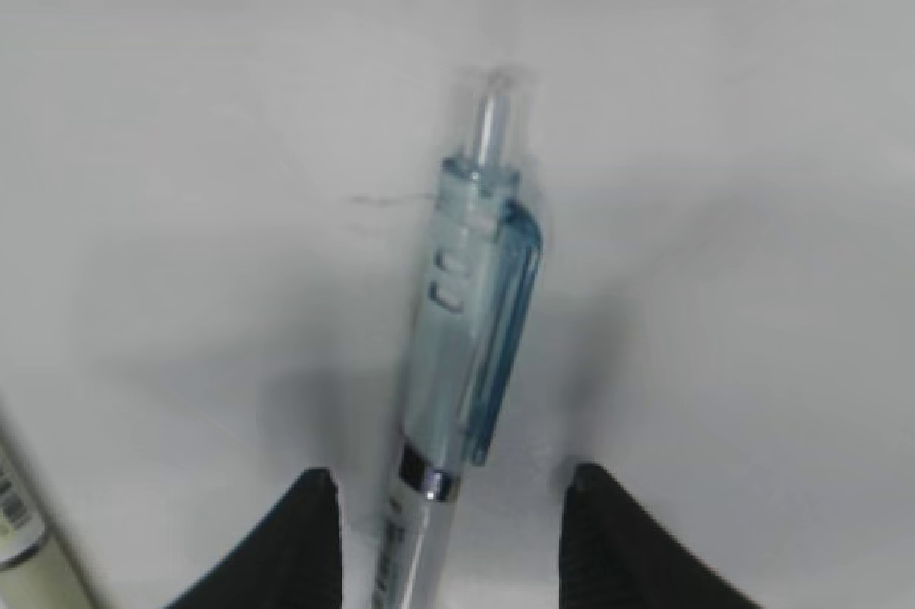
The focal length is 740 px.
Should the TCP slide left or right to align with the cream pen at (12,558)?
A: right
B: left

B: left

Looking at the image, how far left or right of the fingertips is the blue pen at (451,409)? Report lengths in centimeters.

right: 0.1 centimetres

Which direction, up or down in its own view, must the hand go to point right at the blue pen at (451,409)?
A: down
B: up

B: up

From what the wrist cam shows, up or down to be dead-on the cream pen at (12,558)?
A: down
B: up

A: down

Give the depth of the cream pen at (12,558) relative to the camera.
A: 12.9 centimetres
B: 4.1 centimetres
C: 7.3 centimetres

A: 12.9 centimetres

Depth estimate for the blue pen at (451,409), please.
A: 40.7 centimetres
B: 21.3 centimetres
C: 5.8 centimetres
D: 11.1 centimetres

D: 11.1 centimetres

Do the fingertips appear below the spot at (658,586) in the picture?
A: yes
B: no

B: no

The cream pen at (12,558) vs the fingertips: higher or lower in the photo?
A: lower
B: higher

A: lower

